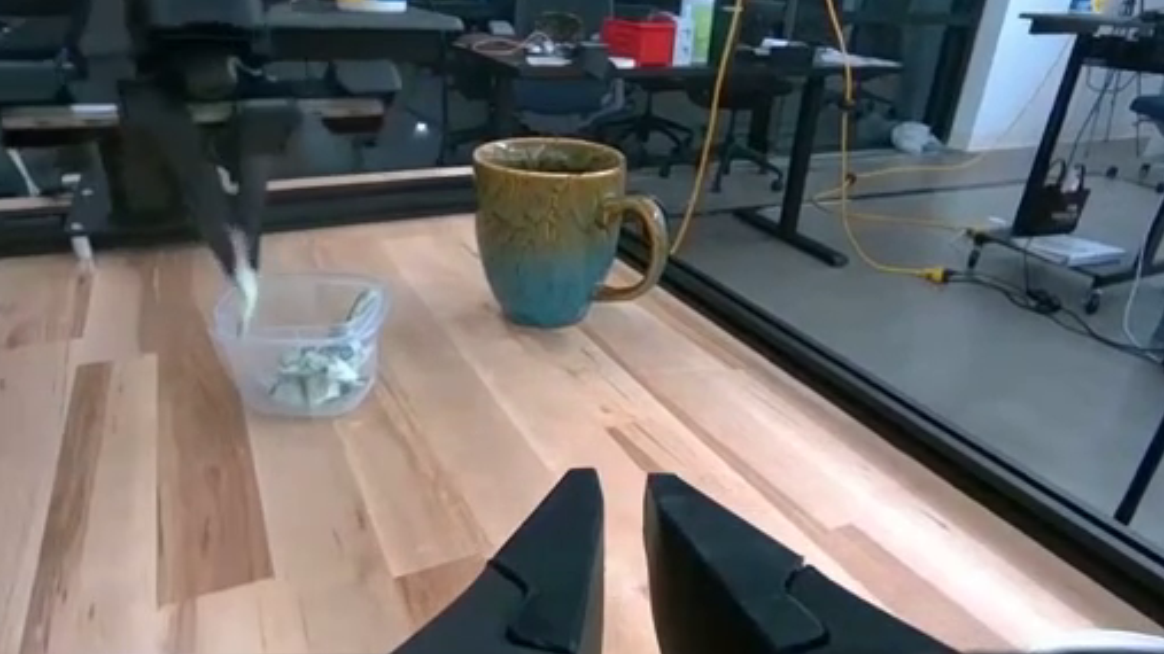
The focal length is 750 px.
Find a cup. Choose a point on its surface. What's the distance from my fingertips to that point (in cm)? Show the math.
Where the fingertips would meet: pixel (633, 497), depth ≈ 10.9 cm
Cup: pixel (556, 205), depth ≈ 46.1 cm
Forward = object depth - fingertip depth = 46.1 - 10.9 = 35.2 cm
Right of the fingertips ≈ -1.3 cm
Down from the fingertips ≈ -12.1 cm
Distance = sqrt(forward^2 + right^2 + down^2) = sqrt(35.2^2 + (-1.3)^2 + (-12.1)^2) = 37.2 cm
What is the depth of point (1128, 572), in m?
0.322
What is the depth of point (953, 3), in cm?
433.0
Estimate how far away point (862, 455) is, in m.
0.409
